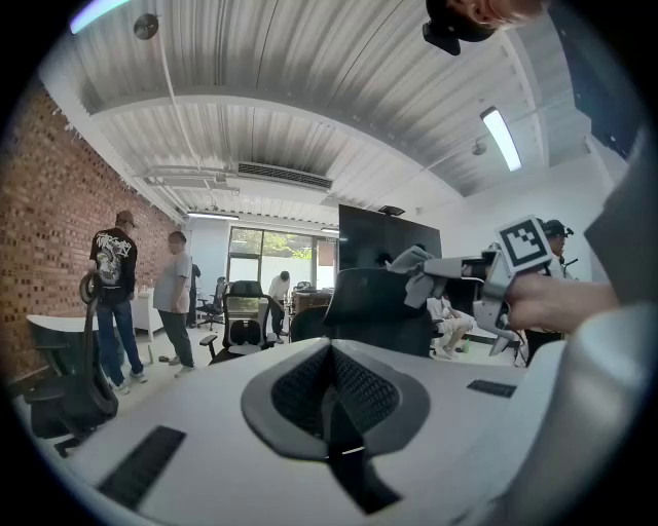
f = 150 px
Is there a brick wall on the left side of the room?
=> Yes, there is a brick wall on the left.
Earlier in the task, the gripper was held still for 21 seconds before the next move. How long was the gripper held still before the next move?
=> The gripper was held still for 21 seconds.
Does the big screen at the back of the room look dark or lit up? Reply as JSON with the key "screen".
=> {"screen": "dark"}
What's the z-distance of the spot located at x=417, y=270 from the camera, in m? Digits only.
=> 0.27
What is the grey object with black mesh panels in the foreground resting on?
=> It is resting on a white table.
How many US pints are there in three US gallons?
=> There are 24 US pints in three US gallons.
